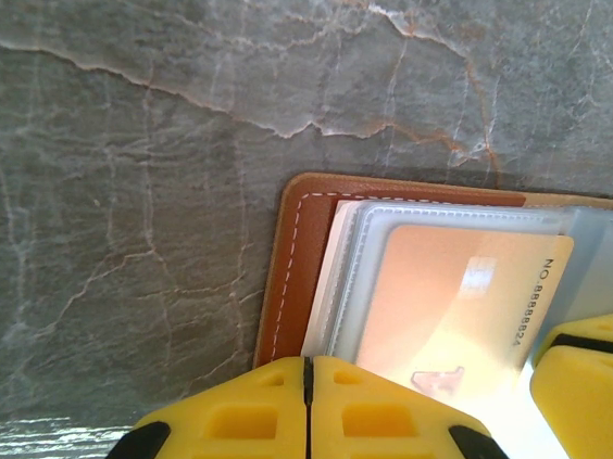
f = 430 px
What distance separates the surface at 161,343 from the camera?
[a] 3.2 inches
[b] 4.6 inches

a

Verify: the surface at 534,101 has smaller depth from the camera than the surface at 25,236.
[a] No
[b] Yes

a

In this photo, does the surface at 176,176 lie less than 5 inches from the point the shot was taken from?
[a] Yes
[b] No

a

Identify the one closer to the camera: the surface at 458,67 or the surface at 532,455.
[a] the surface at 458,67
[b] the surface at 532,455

a

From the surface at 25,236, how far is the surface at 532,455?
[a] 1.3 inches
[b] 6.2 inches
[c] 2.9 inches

b

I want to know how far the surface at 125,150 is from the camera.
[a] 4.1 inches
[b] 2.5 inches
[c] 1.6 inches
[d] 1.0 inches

b

